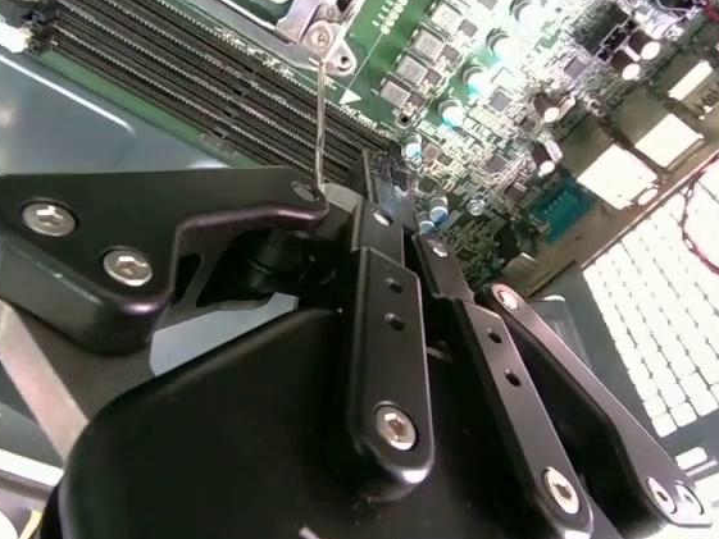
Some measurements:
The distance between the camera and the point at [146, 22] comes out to 186 mm.
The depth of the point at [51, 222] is 72 mm.
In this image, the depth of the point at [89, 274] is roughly 68 mm.
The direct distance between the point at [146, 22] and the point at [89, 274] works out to 156 mm.
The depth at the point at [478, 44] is 190 mm.
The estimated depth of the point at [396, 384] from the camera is 76 mm.
